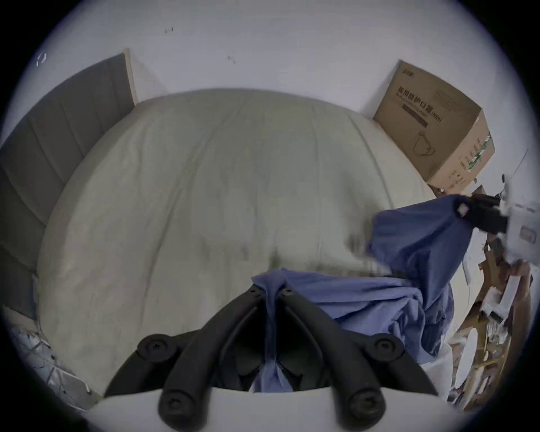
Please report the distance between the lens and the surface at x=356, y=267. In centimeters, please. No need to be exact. 24 cm
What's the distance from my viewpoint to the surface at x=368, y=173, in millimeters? 390 mm
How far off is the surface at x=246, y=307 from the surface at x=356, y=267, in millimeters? 231 mm
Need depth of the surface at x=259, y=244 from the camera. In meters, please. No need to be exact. 0.24 m
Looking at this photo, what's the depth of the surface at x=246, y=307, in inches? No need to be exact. 3 in
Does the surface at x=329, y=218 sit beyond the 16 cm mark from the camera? yes
